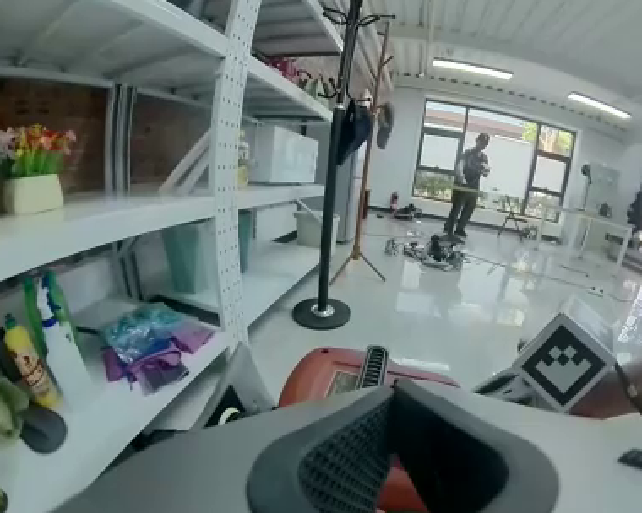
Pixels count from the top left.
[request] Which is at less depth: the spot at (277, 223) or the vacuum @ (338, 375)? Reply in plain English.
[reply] The closer one is the vacuum @ (338, 375).
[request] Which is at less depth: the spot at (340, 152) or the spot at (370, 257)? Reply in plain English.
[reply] The closer one is the spot at (340, 152).
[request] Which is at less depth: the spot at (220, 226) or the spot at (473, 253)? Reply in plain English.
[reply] The closer one is the spot at (220, 226).
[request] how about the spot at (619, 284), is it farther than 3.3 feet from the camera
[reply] Yes
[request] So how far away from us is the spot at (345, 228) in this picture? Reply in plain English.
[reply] The camera is 8.1 feet from the spot at (345, 228).
